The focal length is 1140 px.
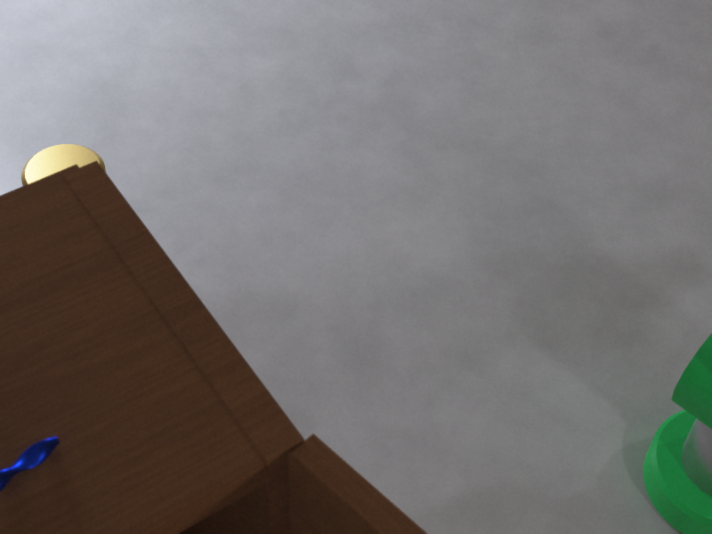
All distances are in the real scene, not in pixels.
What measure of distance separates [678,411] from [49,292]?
66.8 cm

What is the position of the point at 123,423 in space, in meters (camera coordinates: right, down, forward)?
(-0.094, 0.063, 0.459)

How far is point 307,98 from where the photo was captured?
1257mm

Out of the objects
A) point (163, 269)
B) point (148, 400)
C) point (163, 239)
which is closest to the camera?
point (148, 400)

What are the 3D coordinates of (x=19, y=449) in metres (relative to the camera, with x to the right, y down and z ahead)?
(-0.133, 0.072, 0.450)

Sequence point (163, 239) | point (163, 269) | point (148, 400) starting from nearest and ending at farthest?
point (148, 400) < point (163, 269) < point (163, 239)

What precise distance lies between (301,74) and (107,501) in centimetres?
90.0

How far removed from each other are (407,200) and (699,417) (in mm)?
410

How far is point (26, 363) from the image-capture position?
0.476m

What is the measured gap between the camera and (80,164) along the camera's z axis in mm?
1027

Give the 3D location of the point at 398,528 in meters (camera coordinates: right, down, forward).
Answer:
(0.016, 0.099, 0.433)

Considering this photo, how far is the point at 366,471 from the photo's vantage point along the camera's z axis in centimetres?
96.0

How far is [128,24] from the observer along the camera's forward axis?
4.363ft

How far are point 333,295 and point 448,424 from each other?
174mm

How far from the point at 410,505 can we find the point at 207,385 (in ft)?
1.648

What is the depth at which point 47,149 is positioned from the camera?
40.86 inches

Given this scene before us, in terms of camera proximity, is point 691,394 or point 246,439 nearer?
point 246,439

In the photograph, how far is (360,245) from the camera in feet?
3.680

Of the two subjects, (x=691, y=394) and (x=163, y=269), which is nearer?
(x=163, y=269)

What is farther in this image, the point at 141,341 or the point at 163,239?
the point at 163,239

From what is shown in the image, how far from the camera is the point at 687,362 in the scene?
3.419ft

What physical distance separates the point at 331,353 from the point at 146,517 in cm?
60.7

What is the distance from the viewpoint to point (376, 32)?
133.4cm
